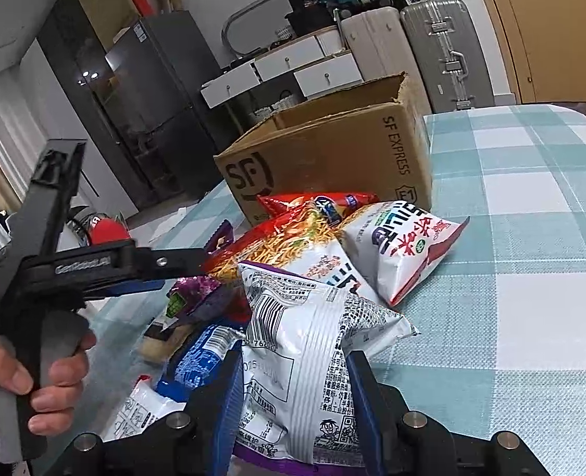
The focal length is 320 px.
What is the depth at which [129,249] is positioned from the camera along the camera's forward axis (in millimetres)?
154

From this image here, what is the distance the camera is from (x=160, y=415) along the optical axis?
177 millimetres

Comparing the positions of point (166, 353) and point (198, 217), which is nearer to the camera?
point (166, 353)

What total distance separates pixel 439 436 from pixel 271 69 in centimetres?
203.5

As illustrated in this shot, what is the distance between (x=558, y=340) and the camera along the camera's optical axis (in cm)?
13.0

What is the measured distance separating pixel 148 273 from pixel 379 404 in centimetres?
13.8

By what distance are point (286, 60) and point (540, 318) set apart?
1929 millimetres

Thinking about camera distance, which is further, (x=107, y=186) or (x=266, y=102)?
(x=107, y=186)

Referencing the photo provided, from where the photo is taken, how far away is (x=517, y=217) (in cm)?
22.7

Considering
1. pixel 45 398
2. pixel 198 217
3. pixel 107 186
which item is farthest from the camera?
pixel 107 186

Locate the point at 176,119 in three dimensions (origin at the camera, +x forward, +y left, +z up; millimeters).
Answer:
(2207, 869, 922)

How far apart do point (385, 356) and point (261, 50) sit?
7.069 ft

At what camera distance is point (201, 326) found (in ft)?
0.783

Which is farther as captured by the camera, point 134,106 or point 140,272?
point 134,106

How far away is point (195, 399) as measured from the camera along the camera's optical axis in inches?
3.10

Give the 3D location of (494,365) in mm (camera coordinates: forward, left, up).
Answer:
(142, -113, -67)

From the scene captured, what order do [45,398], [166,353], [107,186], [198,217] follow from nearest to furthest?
[45,398] < [166,353] < [198,217] < [107,186]

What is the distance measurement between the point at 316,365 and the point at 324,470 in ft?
0.127

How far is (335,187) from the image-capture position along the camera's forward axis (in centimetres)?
30.8

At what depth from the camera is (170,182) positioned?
2.751 m

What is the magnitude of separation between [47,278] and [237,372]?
11.8cm

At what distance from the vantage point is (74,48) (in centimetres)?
208.7

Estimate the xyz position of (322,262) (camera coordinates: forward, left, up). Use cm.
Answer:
(19.4, -1.8, -1.5)
